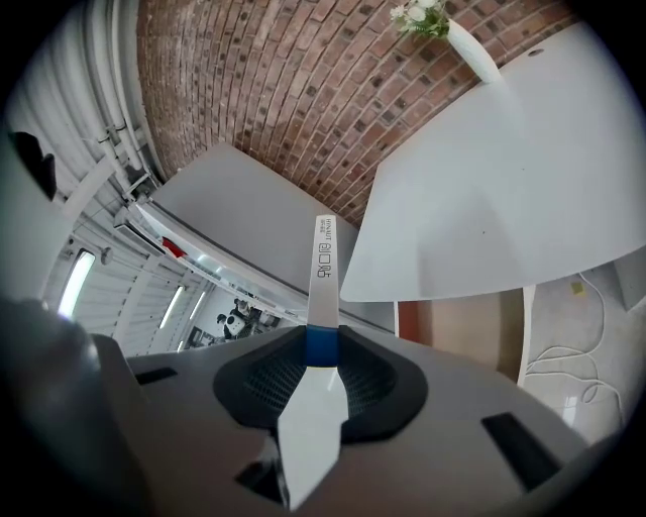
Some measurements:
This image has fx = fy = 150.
The spot at x=317, y=342 sits 4 in from the camera.
The spot at x=371, y=299 sits 10 in from the camera.
The spot at x=378, y=287 sits 11 in from the camera.
